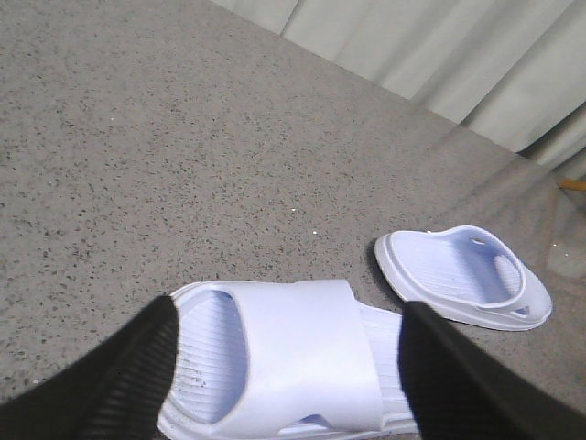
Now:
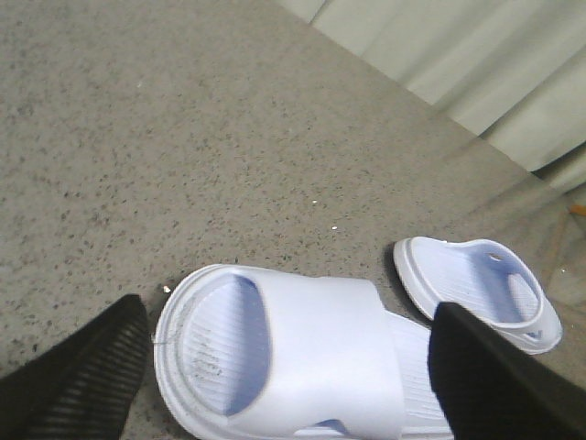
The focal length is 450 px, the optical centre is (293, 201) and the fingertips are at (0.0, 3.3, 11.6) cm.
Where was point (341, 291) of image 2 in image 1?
[316, 293]
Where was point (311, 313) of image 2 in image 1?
[287, 318]
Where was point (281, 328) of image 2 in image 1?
[257, 336]
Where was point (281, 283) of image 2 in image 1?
[258, 293]
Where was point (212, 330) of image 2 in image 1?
[193, 345]
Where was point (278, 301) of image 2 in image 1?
[255, 310]
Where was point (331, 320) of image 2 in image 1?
[307, 321]
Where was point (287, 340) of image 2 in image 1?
[264, 346]
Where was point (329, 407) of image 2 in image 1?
[307, 404]
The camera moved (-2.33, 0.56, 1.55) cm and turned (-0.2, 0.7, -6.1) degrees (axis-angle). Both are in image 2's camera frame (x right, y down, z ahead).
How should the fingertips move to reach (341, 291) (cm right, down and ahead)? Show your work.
In image 1: (316, 293)
Lens distortion: small
With the camera's turn undone = (316, 293) rotated by (0.2, -0.7, 6.1) degrees = (301, 293)
Parallax in x = 301 − 341 = -40 px
Pixels from centre = 301 − 293 = 8 px
Depth = (focal length × move right − pixels from centre × move ahead) ÷ parallax = (450 × (-2.33) − 8 × 1.55) ÷ (-40) = (-1048.5 − 12.4) ÷ (-40) = -1060.9 ÷ (-40) = 26.5 cm
Right of the camera = (x − centre x) × depth ÷ focal length = (341 − 293) × 26.5 ÷ 450 = 2.8 cm
Down from the camera = (y − centre y) × depth ÷ focal length = (291 − 201) × 26.5 ÷ 450 = 5.3 cm
From the fingertips = (right, down, depth) − fingertips = (2.8, 5.3, 26.5) − (0.0, 3.3, 11.6) = (2.8, 2.0, 14.9) cm
Between the fingers? no
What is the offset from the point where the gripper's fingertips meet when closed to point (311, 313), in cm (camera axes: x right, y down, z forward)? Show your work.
In image 1: (287, 318)
Lens distortion: small
With the camera's turn undone = (287, 318) rotated by (0.2, -0.7, 6.1) degrees = (269, 315)
Parallax in x = 269 − 311 = -42 px
Pixels from centre = 269 − 293 = -24 px
Depth = (focal length × move right − pixels from centre × move ahead) ÷ parallax = (450 × (-2.33) − (-24) × 1.55) ÷ (-42) = (-1048.5 − (-37.2)) ÷ (-42) = -1011.3 ÷ (-42) = 24.1 cm
Right of the camera = (x − centre x) × depth ÷ focal length = (311 − 293) × 24.1 ÷ 450 = 1.0 cm
Down from the camera = (y − centre y) × depth ÷ focal length = (313 − 201) × 24.1 ÷ 450 = 6.0 cm
From the fingertips = (right, down, depth) − fingertips = (1.0, 6.0, 24.1) − (0.0, 3.3, 11.6) = (1.0, 2.7, 12.5) cm
Between the fingers? no
